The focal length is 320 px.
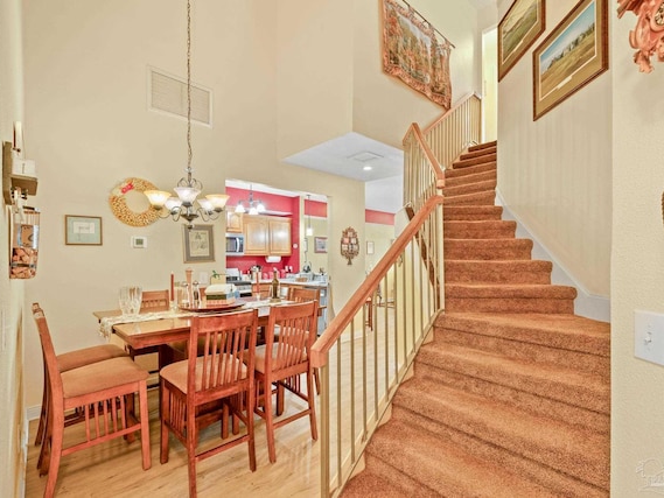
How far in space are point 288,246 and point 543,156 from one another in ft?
19.3

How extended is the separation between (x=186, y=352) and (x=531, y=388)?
2.58 meters

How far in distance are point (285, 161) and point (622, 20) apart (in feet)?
13.0

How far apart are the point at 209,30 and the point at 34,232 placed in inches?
140

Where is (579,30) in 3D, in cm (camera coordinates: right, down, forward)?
(180, -159, 239)

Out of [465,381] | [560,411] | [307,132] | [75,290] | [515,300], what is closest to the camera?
[560,411]

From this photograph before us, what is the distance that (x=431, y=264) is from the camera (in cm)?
278

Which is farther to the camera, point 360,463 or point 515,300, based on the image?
point 515,300

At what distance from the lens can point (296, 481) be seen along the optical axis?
2021 millimetres

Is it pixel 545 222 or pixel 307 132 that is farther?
pixel 307 132

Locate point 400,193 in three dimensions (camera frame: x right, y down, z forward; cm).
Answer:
(161, -132, 764)

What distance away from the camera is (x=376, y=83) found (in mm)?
3847

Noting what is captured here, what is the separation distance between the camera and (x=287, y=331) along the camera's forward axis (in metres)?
2.39

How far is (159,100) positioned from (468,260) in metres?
3.61

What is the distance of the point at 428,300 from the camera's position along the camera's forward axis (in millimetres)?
2387

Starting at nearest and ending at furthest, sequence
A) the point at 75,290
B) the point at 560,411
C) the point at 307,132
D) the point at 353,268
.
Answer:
the point at 560,411
the point at 75,290
the point at 307,132
the point at 353,268

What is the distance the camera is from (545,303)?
252 centimetres

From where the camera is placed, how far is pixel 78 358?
2353 millimetres

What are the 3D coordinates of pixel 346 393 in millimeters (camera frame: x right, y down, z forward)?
(140, 1494, 3351)

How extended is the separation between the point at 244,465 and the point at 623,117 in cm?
261

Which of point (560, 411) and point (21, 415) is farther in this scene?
point (21, 415)

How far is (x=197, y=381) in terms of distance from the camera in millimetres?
2035

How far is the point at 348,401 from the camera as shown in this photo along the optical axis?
319 cm
